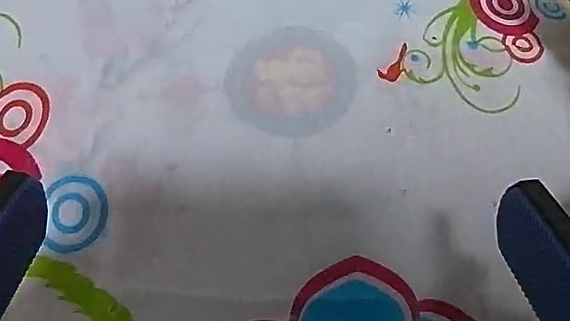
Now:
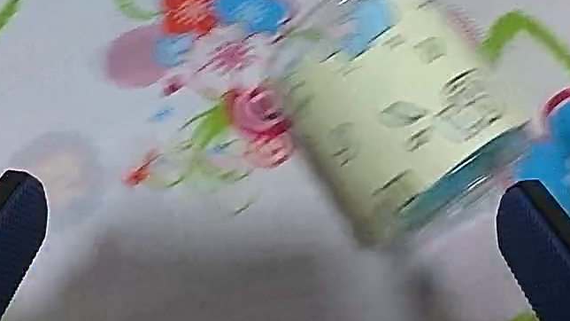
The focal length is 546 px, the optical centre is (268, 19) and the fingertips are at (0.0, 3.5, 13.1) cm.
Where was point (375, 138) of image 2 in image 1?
out of view
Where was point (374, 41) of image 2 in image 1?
out of view
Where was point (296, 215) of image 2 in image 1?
[567, 111]
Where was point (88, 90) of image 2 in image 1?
out of view
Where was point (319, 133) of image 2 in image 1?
out of view
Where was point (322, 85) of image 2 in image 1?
out of view
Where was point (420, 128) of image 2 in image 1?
out of view
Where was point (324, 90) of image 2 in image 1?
out of view
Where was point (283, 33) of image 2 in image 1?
out of view
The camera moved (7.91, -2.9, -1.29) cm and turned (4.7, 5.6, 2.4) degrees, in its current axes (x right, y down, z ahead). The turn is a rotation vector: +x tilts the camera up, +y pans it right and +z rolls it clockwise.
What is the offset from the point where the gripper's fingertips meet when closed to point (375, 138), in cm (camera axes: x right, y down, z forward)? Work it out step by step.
Match in image 1: out of view, so can't triangulate
Depth by eye ≈ 15.5 cm
Right of the camera = (x - centre x) * depth / focal length = (375 - 268) * 15.5 / 546 = 3.0 cm
Down from the camera = (y - centre y) * depth / focal length = (138 - 19) * 15.5 / 546 = 3.4 cm
From the fingertips = (right, down, depth) - fingertips = (3.0, 3.4, 15.5) - (0.0, 3.5, 13.1) = (3.0, -0.1, 2.4) cm
If I closed now, would that point be between the fingertips? no
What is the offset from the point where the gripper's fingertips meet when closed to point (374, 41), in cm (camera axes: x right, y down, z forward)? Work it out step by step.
Match in image 1: out of view, so can't triangulate
Depth by eye ≈ 16.5 cm
Right of the camera = (x - centre x) * depth / focal length = (374 - 268) * 16.5 / 546 = 3.2 cm
Down from the camera = (y - centre y) * depth / focal length = (41 - 19) * 16.5 / 546 = 0.7 cm
From the fingertips = (right, down, depth) - fingertips = (3.2, 0.7, 16.5) - (0.0, 3.5, 13.1) = (3.2, -2.8, 3.4) cm
If I closed now, would that point be between the fingertips? no
